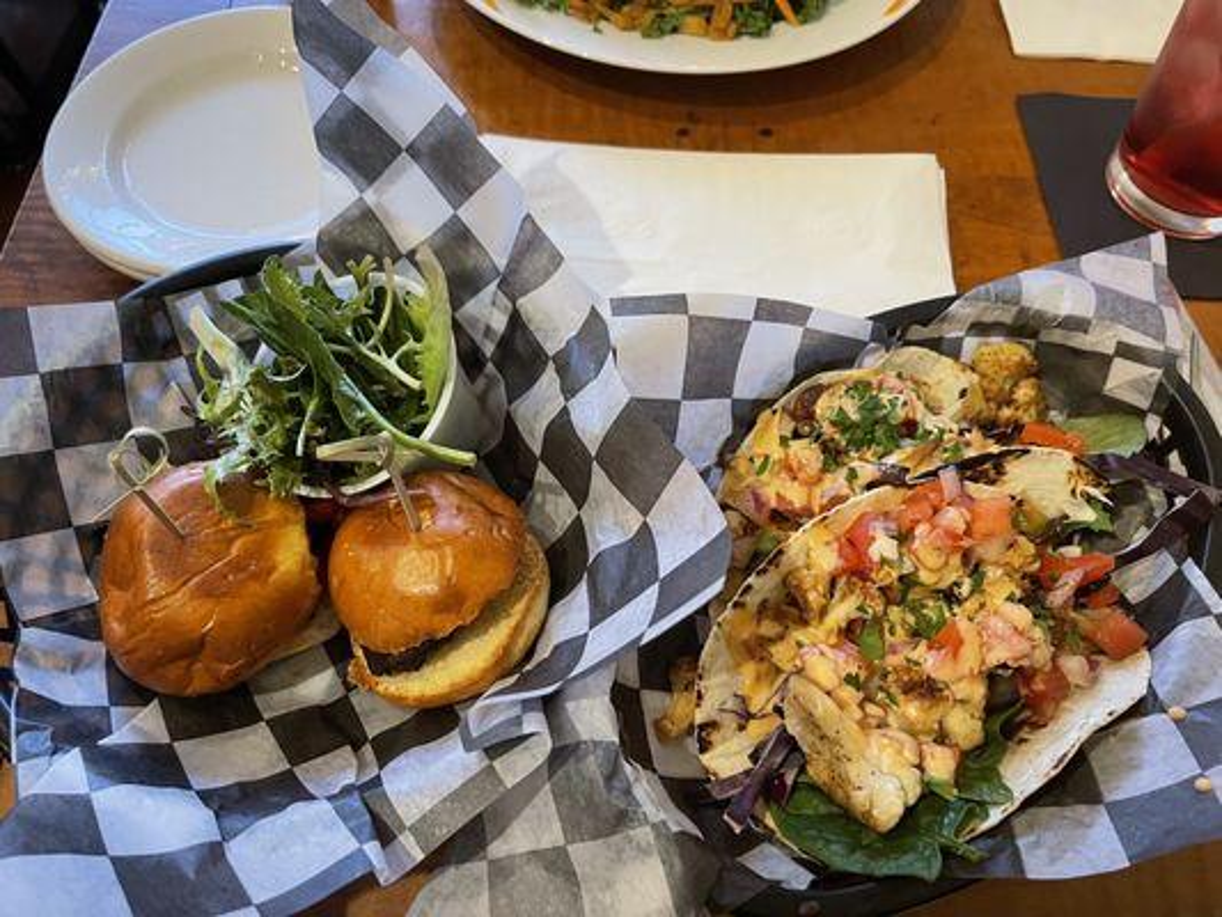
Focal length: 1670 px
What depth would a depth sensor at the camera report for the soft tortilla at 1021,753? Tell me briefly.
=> Looks like 0.545 m.
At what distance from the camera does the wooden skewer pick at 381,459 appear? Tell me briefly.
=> Looks like 0.552 m.
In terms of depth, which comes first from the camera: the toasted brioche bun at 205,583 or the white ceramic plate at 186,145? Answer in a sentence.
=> Pretty sure it's the toasted brioche bun.
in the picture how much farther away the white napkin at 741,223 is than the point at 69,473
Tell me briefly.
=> by 0.121 m
